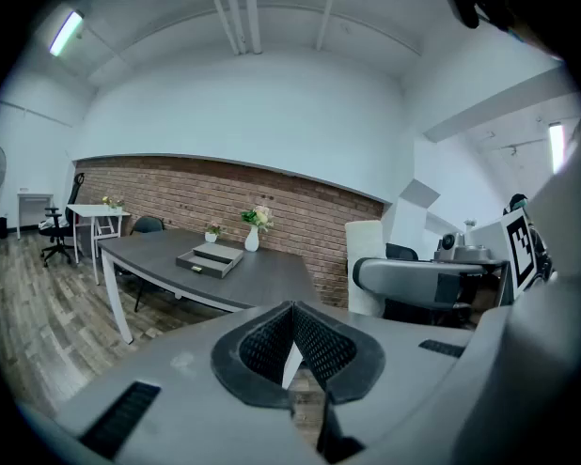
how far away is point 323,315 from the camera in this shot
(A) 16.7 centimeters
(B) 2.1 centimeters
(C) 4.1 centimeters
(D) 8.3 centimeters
D
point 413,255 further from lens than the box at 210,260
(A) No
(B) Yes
B
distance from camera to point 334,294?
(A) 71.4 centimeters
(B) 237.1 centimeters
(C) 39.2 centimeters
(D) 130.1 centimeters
D
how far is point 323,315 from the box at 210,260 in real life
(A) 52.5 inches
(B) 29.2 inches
B
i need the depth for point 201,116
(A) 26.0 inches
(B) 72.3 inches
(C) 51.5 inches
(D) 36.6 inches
D
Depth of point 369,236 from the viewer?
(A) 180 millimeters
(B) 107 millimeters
B
